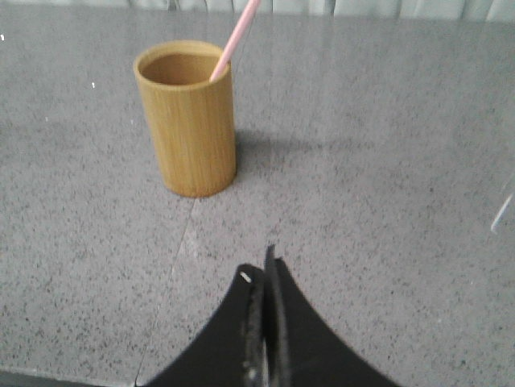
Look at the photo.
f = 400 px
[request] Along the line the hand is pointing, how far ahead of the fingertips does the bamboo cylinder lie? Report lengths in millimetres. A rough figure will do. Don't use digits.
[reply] Two hundred twenty-four millimetres
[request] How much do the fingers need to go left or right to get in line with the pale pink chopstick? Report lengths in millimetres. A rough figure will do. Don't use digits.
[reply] Left: twenty-two millimetres
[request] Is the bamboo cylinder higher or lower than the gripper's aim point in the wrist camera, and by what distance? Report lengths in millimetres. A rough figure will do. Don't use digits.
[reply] Up: sixteen millimetres
